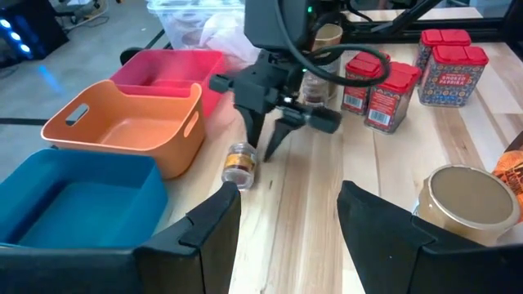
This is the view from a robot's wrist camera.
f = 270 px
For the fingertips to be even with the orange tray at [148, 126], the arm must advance 35 centimeters.
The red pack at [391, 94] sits 31 centimeters from the gripper's fingertips.
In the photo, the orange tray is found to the left of the gripper.
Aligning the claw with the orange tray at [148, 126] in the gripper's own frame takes 21 centimeters to the left and 6 centimeters down.
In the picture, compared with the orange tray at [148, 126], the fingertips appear lower.
